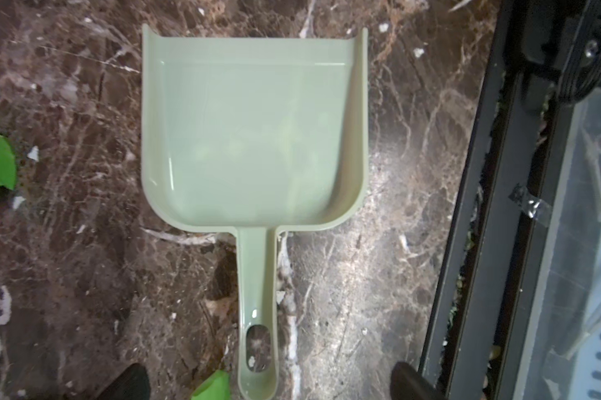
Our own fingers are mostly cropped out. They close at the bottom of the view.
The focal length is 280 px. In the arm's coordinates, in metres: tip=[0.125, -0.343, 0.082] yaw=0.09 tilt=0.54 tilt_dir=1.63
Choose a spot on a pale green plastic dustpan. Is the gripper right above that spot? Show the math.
Pale green plastic dustpan: pixel (251, 129)
Where the gripper would land: (262, 320)
Error right in the picture ≈ -0.006 m
Error up in the picture ≈ 0.107 m
Picture right, in the arm's axes = (cos(yaw), sin(yaw)) = (cos(0.09), sin(0.09)) = (0.996, 0.090)
Picture up, in the arm's axes = (-sin(yaw), cos(yaw)) = (-0.090, 0.996)
Move = error right × picture right + error up × picture up = -0.006 × (0.996, 0.090) + 0.107 × (-0.090, 0.996) = (-0.016, 0.106) m
New position = tip + move = (0.125, -0.343) + (-0.016, 0.106) = (0.109, -0.237) m
Distance to move = √((-0.016)² + 0.106²) = 0.107 m
Lined up (within 0.02 m)? 0.107 ≥ 0.02, so no
